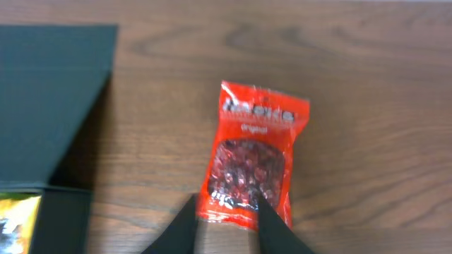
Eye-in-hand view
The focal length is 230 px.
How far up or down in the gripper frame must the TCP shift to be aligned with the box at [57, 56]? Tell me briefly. The box is 2.6 centimeters up.
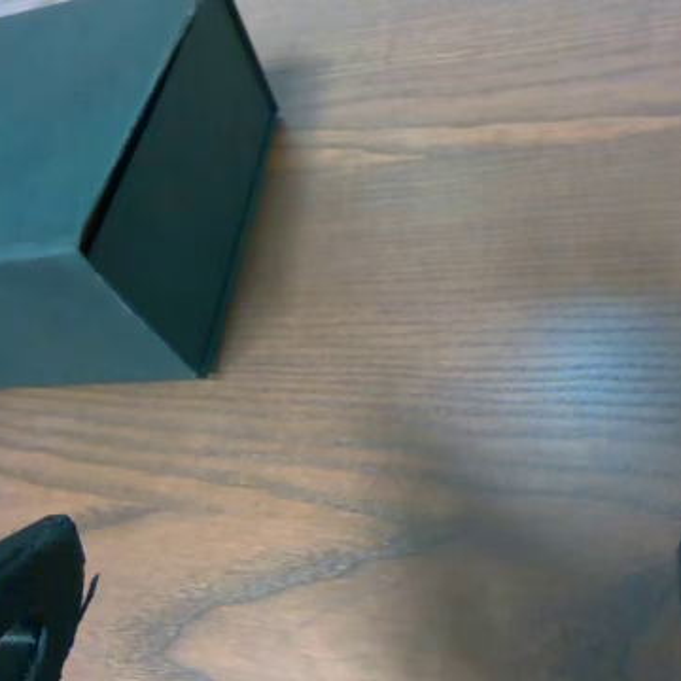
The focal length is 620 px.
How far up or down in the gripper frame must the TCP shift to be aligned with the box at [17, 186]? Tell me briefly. The box is 3.1 centimeters up.
